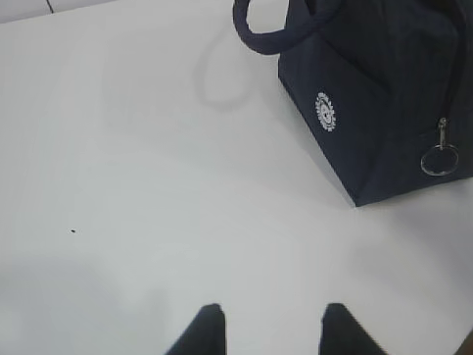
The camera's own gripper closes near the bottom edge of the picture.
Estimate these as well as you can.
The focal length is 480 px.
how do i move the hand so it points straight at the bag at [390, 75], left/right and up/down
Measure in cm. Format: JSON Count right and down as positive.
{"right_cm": 8.5, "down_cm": -4.1}
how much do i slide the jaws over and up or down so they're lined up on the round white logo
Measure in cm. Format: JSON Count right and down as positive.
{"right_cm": 5.1, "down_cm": -0.5}
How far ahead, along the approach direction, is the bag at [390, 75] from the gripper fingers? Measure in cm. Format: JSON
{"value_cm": 24.8}
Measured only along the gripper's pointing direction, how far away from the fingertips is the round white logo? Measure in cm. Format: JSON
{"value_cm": 33.4}
